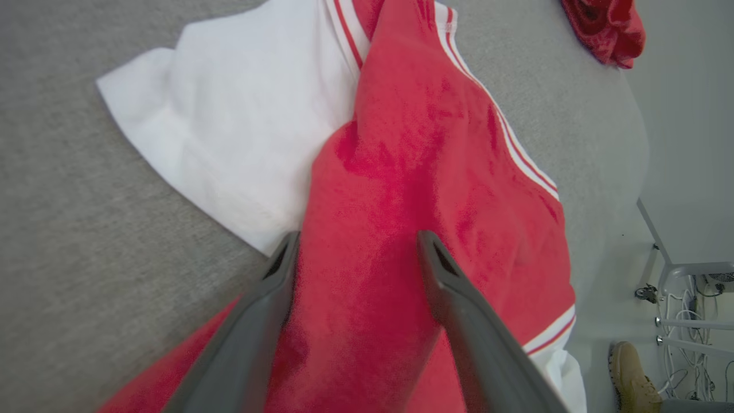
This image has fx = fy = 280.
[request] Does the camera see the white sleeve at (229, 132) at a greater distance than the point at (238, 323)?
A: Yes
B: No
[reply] A
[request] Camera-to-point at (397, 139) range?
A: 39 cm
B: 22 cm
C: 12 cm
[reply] C
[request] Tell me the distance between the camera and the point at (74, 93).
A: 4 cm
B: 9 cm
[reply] B
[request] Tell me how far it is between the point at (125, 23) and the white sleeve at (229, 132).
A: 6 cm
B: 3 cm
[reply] A
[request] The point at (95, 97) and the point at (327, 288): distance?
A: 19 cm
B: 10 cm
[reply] B
